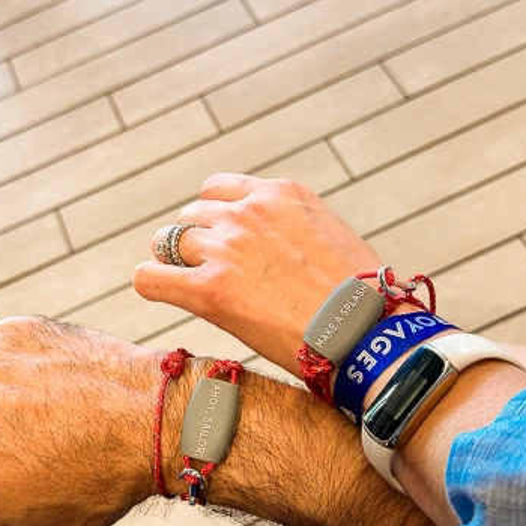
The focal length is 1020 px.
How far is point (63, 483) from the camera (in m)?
0.416
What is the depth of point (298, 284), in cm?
44.4
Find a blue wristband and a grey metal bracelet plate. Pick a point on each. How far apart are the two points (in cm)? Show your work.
Blue wristband: pixel (382, 355), depth ≈ 40.6 cm
Grey metal bracelet plate: pixel (344, 319), depth ≈ 41.6 cm
Offset across the image ≈ 2.0 cm
Depth offset = 41.6 - 40.6 = 1.0 cm
Straight-line distance = √(offset across the image² + depth offset²) = √(2.0² + 1.0²) = 2.2 cm
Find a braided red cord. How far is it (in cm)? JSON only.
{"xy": [172, 373], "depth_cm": 43.5}
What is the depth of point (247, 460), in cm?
41.8
